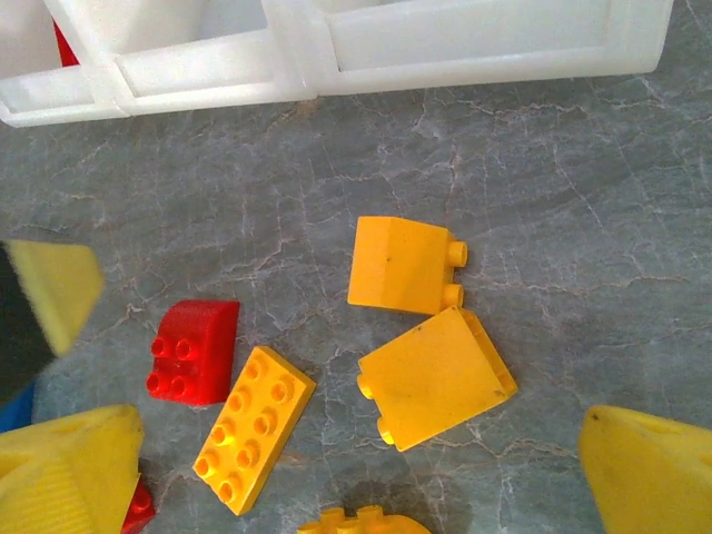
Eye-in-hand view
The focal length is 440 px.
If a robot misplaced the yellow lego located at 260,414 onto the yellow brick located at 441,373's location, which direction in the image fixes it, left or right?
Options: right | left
left
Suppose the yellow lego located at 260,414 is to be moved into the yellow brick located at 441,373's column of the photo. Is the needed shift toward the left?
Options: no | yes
no
